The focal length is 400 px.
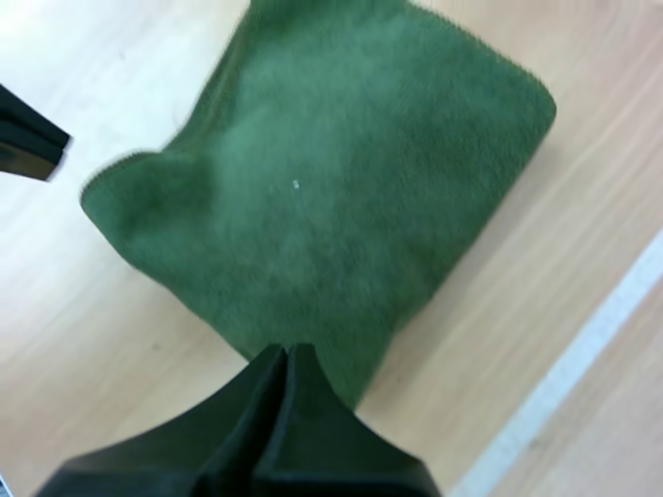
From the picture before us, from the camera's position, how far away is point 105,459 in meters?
0.05

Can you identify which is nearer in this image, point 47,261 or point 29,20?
point 47,261

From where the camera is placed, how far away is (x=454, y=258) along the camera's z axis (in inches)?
7.72

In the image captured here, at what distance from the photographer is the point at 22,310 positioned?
0.24m

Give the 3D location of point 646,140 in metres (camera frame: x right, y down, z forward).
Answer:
(0.168, -0.061, 0.215)

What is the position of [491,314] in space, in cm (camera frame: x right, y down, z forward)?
(7.8, 3.1, 20.2)

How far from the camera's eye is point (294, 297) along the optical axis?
7.26 inches

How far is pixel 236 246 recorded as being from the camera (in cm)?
19.3

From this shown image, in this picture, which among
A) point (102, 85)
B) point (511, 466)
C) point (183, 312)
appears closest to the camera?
point (511, 466)

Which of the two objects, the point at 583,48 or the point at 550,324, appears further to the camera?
the point at 583,48

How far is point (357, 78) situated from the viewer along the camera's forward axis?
201mm

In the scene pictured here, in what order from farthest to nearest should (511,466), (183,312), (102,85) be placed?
(102,85) → (183,312) → (511,466)

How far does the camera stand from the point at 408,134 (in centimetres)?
19.1

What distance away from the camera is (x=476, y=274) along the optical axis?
0.21m

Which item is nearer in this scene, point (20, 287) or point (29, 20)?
point (20, 287)

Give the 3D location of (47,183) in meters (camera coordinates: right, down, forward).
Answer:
(-0.189, -0.045, 0.259)

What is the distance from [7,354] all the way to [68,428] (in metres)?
0.06

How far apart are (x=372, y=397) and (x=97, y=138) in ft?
0.78

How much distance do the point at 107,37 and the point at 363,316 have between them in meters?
0.28

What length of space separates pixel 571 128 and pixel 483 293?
108 mm

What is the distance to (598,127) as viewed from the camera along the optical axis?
0.22m

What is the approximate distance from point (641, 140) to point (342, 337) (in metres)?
0.19

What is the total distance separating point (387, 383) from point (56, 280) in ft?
0.67
